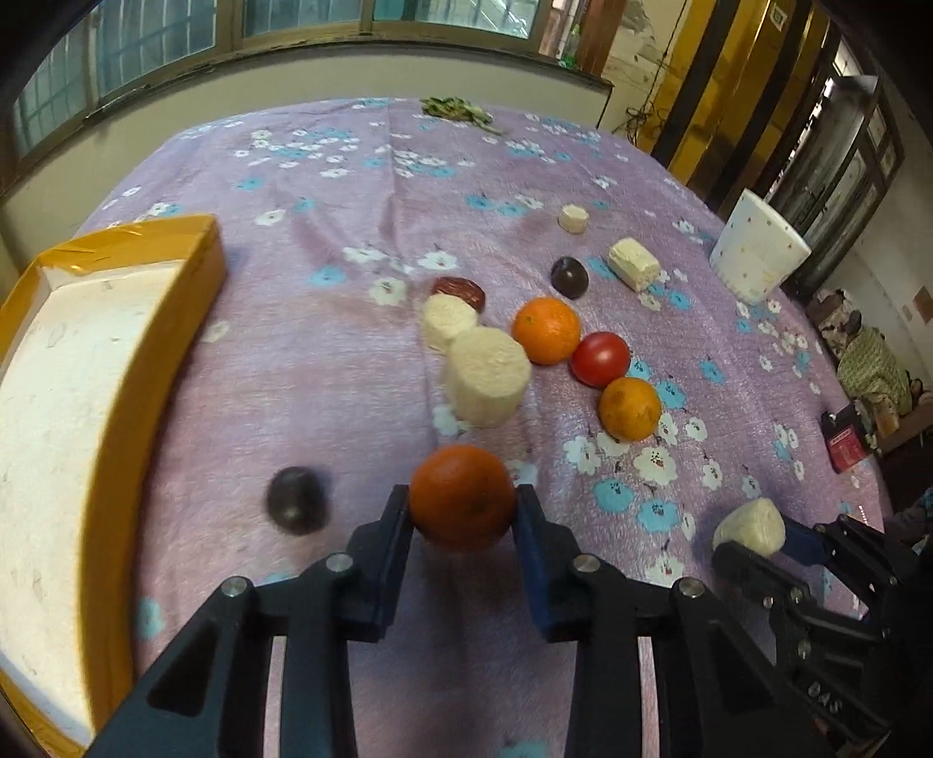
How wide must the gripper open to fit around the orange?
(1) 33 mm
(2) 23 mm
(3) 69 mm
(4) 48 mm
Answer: (1)
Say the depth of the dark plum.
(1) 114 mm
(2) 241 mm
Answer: (1)
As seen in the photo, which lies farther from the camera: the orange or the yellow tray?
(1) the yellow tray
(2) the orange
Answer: (1)
